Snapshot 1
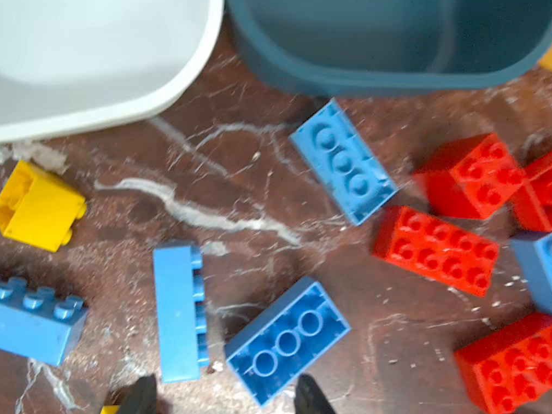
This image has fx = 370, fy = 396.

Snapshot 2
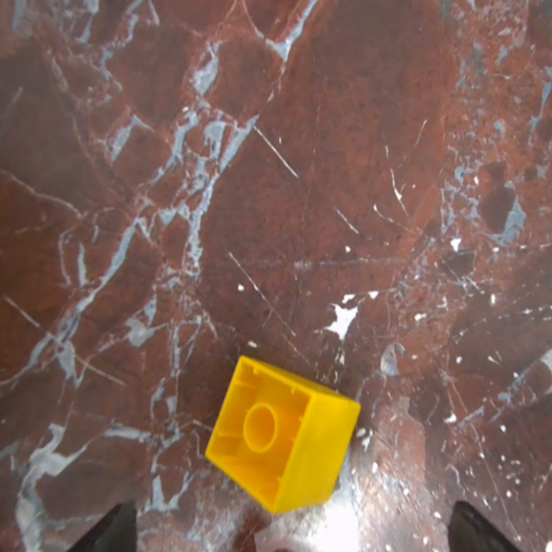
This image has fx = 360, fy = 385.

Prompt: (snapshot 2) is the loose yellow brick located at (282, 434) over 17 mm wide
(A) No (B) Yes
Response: B

